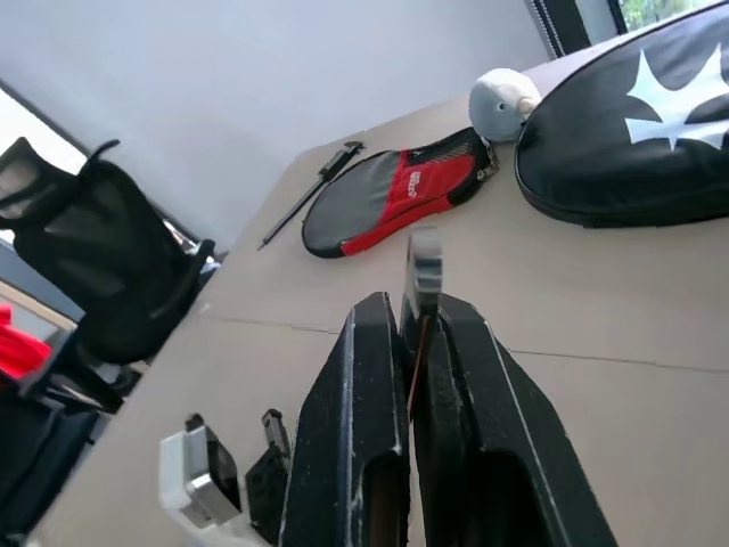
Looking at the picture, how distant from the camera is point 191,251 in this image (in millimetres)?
1110

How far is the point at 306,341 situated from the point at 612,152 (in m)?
0.326

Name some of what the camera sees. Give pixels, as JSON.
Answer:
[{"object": "black chair", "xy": [104, 275]}]

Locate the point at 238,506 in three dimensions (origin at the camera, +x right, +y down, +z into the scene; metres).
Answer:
(-0.059, 0.115, 0.217)

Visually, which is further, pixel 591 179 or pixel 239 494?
pixel 591 179

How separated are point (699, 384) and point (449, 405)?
23.6cm

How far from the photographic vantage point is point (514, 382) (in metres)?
0.066

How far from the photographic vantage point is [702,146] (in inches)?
11.13

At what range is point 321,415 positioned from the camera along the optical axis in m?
0.064

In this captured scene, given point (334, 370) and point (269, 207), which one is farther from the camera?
point (269, 207)

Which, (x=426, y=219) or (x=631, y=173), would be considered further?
(x=426, y=219)

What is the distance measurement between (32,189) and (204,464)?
1164mm

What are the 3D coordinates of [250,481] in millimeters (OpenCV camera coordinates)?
(-58, 111, 235)

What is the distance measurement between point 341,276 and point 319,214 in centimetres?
12.4

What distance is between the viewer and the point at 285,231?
702mm

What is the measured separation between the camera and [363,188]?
0.560 meters

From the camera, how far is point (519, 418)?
0.060 m

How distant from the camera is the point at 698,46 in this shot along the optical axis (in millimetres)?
343
